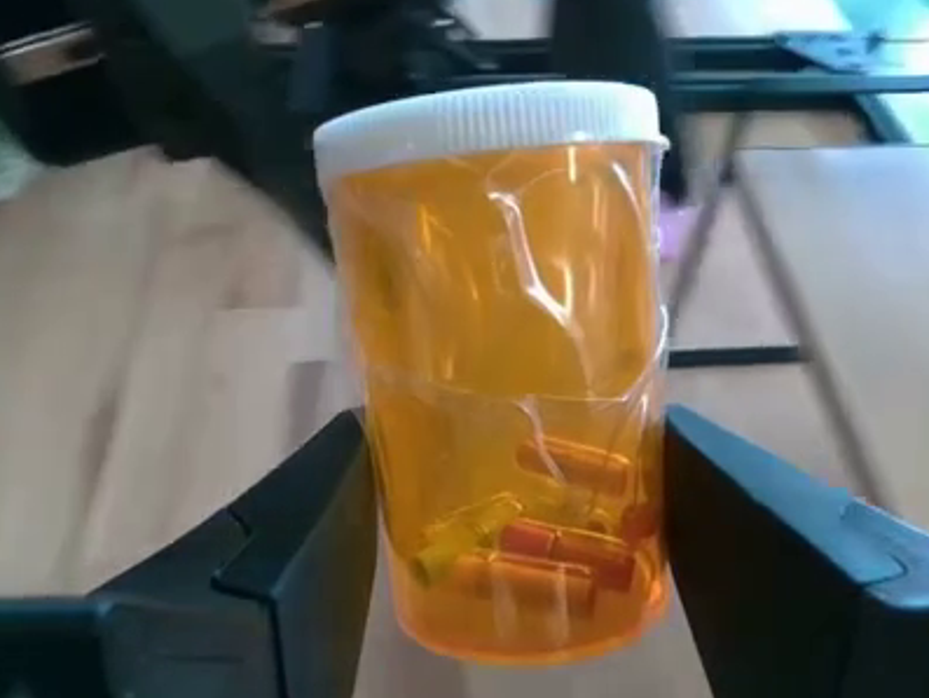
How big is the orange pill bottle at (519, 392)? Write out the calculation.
Physical span ≈ 6.7 cm
Endpoints: (482, 90), (553, 662)
Span in the image = sqrt((553 - 482)^2 + (662 - 90)^2) = 576 px
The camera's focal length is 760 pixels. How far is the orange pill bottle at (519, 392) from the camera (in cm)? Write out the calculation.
Depth = focal length * physical span / span in the image = 760 * 6.7 / 576 = 8.8 cm
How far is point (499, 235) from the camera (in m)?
0.086
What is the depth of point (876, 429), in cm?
23.0
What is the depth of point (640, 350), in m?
0.092
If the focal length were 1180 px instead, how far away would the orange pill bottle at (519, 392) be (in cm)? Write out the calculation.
Depth = focal length * physical span / span in the image = 1180 * 6.7 / 576 = 13.7 cm
